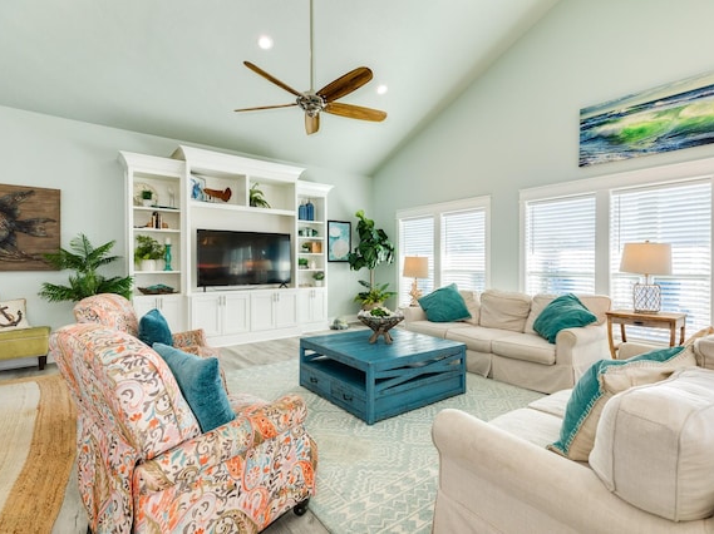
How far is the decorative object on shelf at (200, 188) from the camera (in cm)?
522.7
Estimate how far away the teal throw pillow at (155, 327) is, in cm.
249.0
